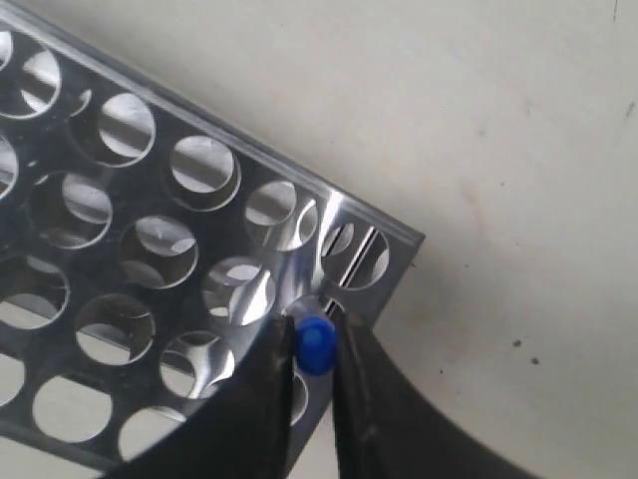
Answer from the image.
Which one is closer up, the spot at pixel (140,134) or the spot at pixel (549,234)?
spot at pixel (140,134)
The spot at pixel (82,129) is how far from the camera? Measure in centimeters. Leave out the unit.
13.2
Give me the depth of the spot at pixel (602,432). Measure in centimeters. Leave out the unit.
29.3
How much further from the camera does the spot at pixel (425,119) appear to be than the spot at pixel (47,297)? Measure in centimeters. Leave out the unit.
9.6
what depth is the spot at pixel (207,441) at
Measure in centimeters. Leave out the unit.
6.7
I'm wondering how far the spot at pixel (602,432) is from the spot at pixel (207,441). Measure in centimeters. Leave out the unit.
30.6
